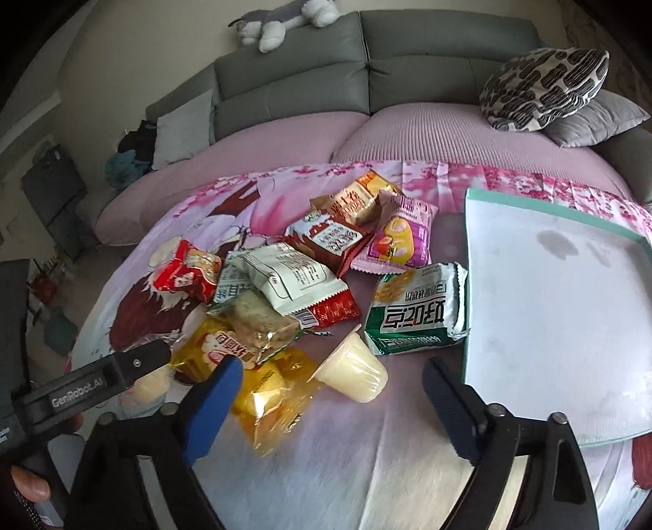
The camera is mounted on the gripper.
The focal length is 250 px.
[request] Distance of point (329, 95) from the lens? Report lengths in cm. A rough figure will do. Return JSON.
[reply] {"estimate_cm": 76}
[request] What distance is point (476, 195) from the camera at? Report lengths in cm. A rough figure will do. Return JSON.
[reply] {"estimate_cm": 21}
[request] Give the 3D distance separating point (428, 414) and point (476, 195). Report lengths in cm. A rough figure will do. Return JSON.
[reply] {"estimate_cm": 21}
